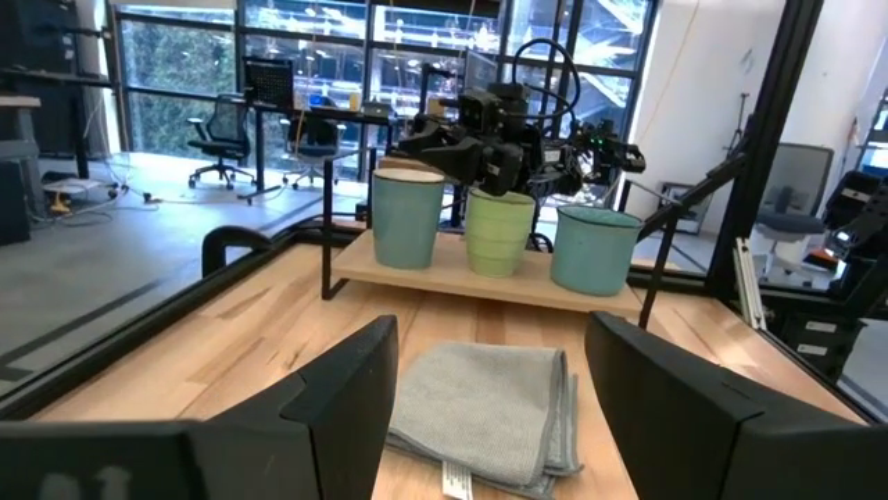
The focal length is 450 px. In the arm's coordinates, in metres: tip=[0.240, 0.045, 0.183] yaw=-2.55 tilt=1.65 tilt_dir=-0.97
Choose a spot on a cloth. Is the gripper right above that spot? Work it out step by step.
Cloth: at (487, 410)
Spot straight below the gripper: below the picture
Error right in the picture ~ 0.042 m
Error up in the picture ~ 0.227 m
Picture right, in the arm's axes = (cos(yaw), sin(yaw)) = (cos(-2.55), sin(-2.55)) = (-0.830, -0.558)
Picture up, in the arm's axes = (-sin(yaw), cos(yaw)) = (0.558, -0.830)
Move = error right * picture right + error up * picture up = 0.042 * (-0.830, -0.558) + 0.227 * (0.558, -0.830) = (0.092, -0.212) m
Target = tip + move = (0.240, 0.045) + (0.092, -0.212) = (0.332, -0.167) m
Length of the move = sqrt(0.092**2 + (-0.212)**2) = 0.231 m
Lined up (within 0.02 m)? 0.231 >= 0.02, so no
